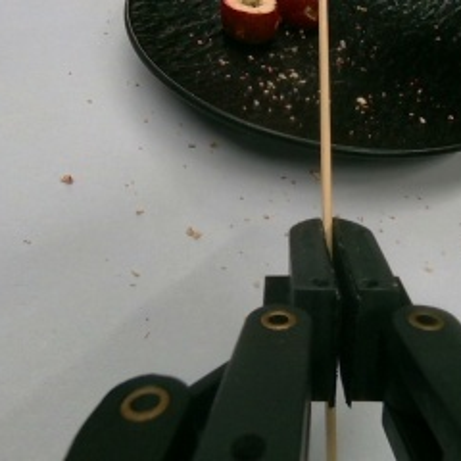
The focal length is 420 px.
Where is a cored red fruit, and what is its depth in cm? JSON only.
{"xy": [250, 24], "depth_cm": 19.8}
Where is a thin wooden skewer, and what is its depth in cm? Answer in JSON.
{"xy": [325, 225], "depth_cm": 10.1}
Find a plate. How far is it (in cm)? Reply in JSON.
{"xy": [436, 62], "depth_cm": 21.9}
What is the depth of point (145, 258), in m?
0.142
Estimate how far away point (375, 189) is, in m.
0.174
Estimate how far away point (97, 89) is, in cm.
19.1
